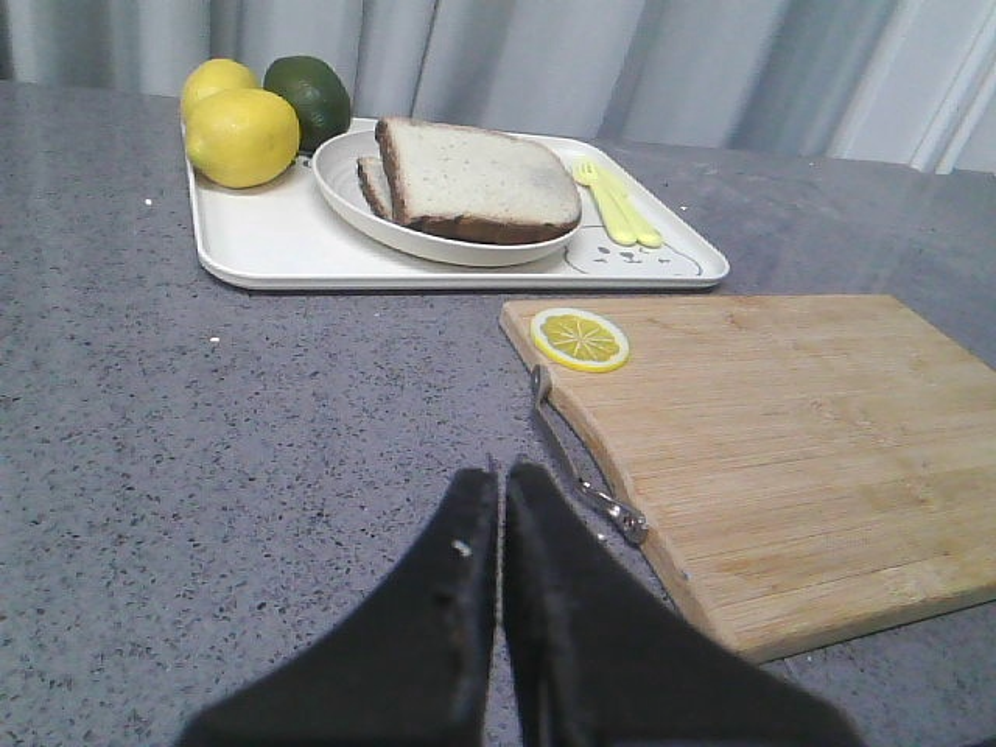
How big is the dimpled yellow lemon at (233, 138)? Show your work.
Physical size ≈ 7.3 cm
Edge pixels: (185, 138), (299, 138)
Size in pixels = 299 - 185 = 114 px
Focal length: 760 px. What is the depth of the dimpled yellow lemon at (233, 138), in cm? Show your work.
Depth = focal length × physical size / size in pixels = 760 × 7.3 / 114 = 48.7 cm
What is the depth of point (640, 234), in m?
0.606
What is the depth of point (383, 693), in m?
0.063
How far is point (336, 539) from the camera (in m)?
0.306
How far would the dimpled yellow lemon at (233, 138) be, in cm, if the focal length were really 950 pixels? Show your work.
Depth = focal length × physical size / size in pixels = 950 × 7.3 / 114 = 60.8 cm
